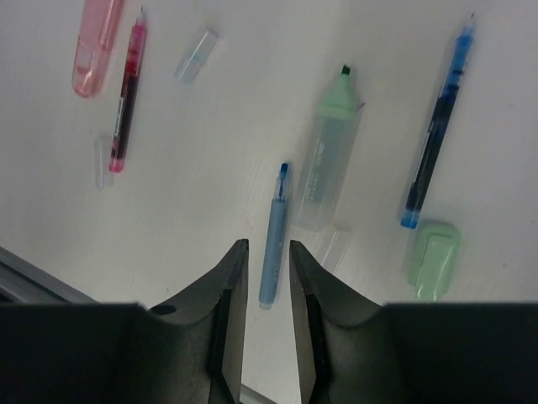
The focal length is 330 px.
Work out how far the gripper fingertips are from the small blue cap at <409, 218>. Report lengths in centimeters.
Distance is 10.2 centimeters.
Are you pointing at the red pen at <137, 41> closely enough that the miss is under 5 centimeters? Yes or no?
no
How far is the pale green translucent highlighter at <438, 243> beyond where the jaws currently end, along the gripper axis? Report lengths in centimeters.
About 2.4 centimeters along the axis.
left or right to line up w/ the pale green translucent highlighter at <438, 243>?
That's right.
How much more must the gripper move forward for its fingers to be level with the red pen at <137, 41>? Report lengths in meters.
About 0.164 meters, forward only.
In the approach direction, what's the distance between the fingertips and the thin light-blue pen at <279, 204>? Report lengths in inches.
About 2.5 inches along the axis.
